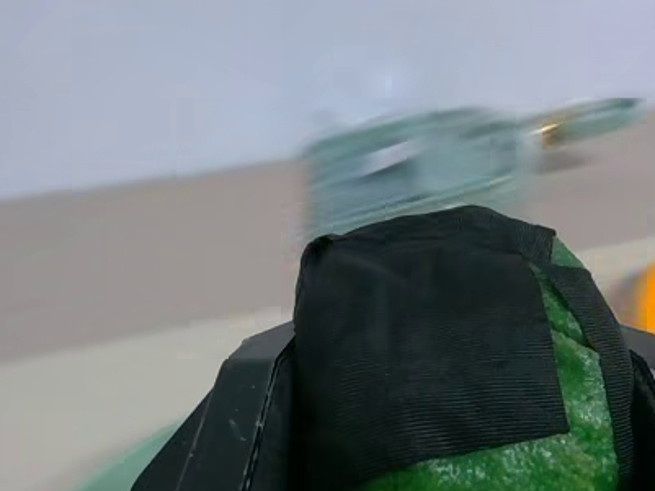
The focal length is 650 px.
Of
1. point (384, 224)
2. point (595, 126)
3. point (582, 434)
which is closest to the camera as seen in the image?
point (582, 434)

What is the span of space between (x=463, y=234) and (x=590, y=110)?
12.77 inches

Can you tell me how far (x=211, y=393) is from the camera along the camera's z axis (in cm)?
7.9

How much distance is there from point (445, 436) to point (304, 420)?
0.061ft

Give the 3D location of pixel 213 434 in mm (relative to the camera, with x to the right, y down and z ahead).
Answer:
(-12, 21, 70)

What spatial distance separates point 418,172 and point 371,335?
0.288 meters

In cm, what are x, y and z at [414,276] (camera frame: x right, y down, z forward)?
(1.1, 0.4, 8.2)

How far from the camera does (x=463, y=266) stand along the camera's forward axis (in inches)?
3.21

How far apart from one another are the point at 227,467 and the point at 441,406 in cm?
2.3

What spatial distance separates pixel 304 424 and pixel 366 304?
1.6 centimetres

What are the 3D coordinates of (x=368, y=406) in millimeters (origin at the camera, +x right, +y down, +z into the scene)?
(5, 18, 70)

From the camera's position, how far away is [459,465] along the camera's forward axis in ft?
0.210

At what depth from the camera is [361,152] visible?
0.397 metres

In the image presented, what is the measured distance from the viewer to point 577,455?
0.213 ft

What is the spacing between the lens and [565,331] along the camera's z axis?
0.241 feet

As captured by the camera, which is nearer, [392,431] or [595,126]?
[392,431]

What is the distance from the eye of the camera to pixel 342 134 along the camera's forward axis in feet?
1.417

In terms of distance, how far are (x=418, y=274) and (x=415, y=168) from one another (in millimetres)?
282

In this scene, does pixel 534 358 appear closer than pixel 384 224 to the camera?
Yes

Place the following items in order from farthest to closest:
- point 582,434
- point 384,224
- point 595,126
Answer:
point 595,126 > point 384,224 > point 582,434

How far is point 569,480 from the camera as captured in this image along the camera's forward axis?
6.4cm

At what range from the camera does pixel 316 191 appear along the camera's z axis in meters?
0.376

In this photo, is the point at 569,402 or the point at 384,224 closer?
the point at 569,402
